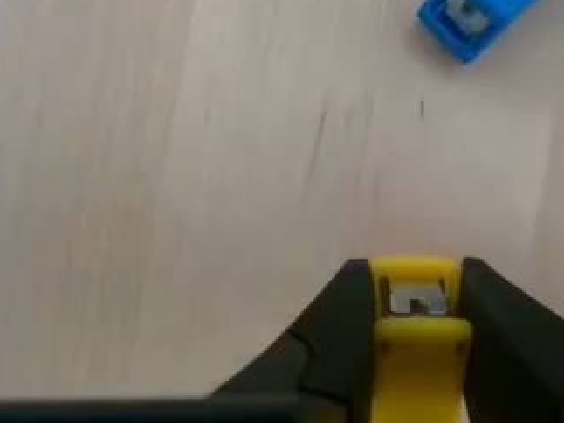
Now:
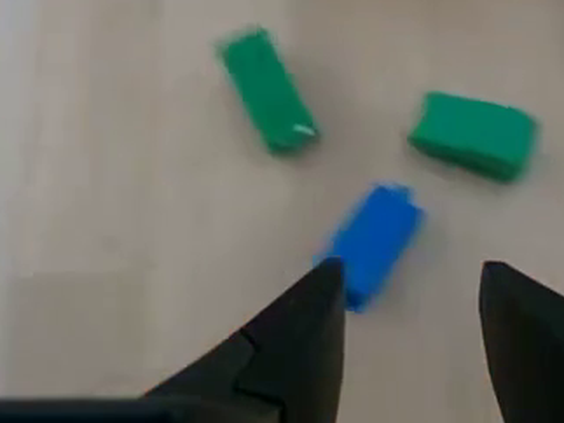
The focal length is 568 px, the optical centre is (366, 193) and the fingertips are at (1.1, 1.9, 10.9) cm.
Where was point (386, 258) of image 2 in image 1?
out of view
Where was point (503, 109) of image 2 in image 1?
out of view
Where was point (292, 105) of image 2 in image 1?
out of view
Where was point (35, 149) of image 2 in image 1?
out of view
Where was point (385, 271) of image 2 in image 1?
[516, 11]
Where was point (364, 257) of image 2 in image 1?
out of view
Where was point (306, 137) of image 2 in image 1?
out of view
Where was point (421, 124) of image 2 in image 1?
out of view
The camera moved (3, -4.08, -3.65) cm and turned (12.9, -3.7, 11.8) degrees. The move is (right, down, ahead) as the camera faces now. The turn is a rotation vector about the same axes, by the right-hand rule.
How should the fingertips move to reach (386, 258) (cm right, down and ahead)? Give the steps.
Same point in image 1: out of view, so can't triangulate
Estimated depth ≈ 16.4 cm
Right of the camera = (x - centre x) · depth / focal length = (386 - 366) · 16.4 / 568 = 0.6 cm
Down from the camera = (y - centre y) · depth / focal length = (258 - 193) · 16.4 / 568 = 1.9 cm
From the fingertips = (right, down, depth) - fingertips = (0.6, 1.9, 16.4) - (1.1, 1.9, 10.9) = (-0.5, 0.0, 5.5) cm
Would closing now pinch that exact spot? no
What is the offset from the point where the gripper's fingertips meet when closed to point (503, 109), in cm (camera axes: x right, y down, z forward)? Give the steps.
Same point in image 1: out of view, so can't triangulate
Estimated depth ≈ 17.3 cm
Right of the camera = (x - centre x) · depth / focal length = (503 - 366) · 17.3 / 568 = 4.2 cm
Down from the camera = (y - centre y) · depth / focal length = (109 - 193) · 17.3 / 568 = -2.6 cm
From the fingertips = (right, down, depth) - fingertips = (4.2, -2.6, 17.3) - (1.1, 1.9, 10.9) = (3.1, -4.5, 6.4) cm
Would closing now pinch that exact spot? no
